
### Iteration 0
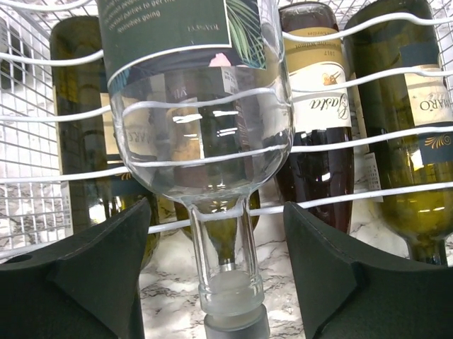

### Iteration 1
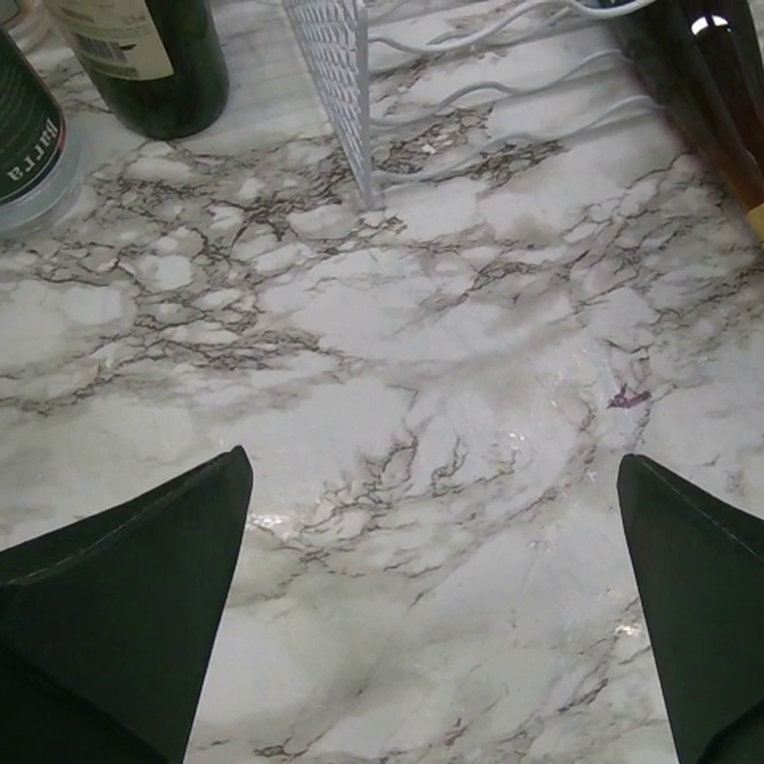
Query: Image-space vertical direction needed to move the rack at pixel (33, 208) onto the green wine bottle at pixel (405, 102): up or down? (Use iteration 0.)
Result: up
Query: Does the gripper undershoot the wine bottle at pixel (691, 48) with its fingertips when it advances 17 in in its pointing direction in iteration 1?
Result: no
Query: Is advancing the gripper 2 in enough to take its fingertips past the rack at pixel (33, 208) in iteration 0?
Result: no
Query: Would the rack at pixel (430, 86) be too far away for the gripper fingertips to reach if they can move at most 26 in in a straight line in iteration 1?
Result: no
